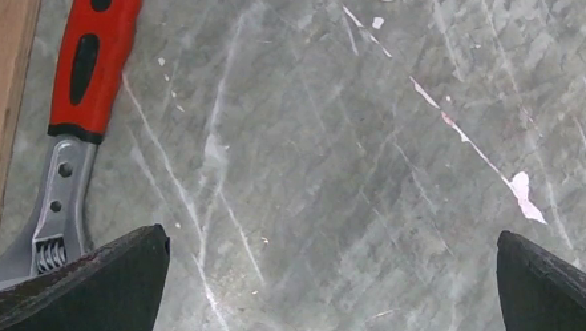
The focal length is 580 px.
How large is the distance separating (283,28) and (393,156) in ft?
0.325

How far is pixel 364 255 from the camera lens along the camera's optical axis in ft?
1.064

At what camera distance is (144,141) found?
34.1 cm

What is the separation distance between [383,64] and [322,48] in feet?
0.121

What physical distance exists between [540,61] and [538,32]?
0.058 ft

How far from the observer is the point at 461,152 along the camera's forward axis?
326mm

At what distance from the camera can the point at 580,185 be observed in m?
0.319

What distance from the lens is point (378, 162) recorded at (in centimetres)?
32.9

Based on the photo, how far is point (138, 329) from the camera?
0.442ft

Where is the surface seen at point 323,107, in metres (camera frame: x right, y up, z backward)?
(0.019, 0.034, -0.335)

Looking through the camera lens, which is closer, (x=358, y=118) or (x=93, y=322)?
(x=93, y=322)

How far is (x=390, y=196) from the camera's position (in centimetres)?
32.7

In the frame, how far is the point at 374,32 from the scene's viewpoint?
337 millimetres

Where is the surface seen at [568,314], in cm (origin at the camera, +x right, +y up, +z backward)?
(4.8, -2.6, -9.5)

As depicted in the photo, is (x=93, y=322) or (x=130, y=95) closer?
(x=93, y=322)

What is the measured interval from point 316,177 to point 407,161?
0.053 m

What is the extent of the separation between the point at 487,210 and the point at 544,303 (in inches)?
8.76

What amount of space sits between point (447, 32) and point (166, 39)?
16.5cm

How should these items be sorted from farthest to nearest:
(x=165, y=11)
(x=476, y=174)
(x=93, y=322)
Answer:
1. (x=165, y=11)
2. (x=476, y=174)
3. (x=93, y=322)

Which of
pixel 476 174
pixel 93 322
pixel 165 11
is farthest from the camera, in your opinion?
pixel 165 11

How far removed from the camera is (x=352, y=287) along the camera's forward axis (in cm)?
32.3

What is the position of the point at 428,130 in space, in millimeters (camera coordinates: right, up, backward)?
(79, 20, -329)

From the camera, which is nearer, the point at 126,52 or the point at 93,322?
the point at 93,322
